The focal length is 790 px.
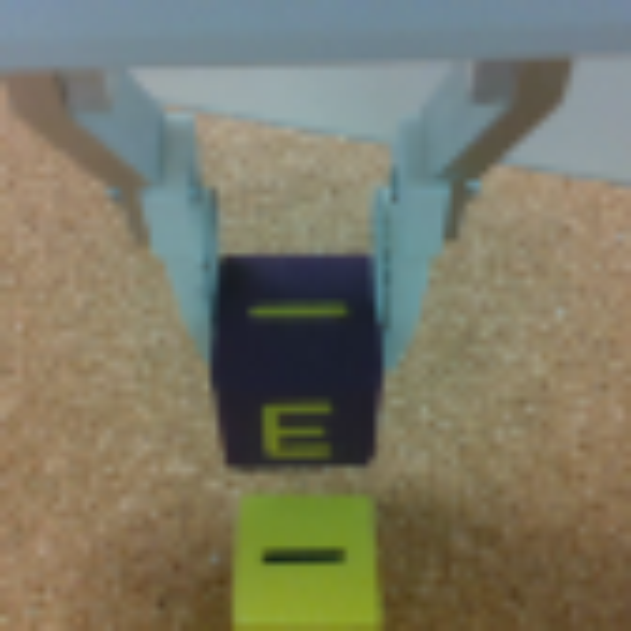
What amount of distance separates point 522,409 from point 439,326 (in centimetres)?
4.5

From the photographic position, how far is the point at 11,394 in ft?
0.888

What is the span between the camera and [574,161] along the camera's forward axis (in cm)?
35.3

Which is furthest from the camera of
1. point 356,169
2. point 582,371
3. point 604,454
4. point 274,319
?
point 356,169

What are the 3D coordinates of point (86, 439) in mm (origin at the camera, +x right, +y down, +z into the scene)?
(-77, 40, 259)

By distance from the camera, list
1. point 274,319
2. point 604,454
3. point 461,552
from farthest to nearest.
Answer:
point 604,454 > point 461,552 > point 274,319

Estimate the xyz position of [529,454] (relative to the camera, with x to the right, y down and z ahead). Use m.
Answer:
(0.067, 0.045, 0.256)

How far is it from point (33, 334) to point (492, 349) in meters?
0.166

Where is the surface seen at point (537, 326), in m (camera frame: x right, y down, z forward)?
(0.079, 0.004, 0.294)

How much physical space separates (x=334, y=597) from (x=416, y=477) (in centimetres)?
7.1

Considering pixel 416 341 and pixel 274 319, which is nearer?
pixel 274 319

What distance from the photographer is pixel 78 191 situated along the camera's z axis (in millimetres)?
345

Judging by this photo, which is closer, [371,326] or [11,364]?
[371,326]

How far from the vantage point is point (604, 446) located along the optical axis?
25.8 cm

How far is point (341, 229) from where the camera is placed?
33.0 cm

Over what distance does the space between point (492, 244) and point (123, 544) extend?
0.604ft

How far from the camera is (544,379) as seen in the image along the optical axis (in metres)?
0.277

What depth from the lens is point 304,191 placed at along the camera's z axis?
1.133 ft

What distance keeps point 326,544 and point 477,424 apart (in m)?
0.088

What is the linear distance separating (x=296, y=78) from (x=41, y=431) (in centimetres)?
20.1

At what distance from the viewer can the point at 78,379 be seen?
0.275 m

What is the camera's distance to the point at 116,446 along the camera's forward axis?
0.257m

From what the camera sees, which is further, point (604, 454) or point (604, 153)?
point (604, 153)
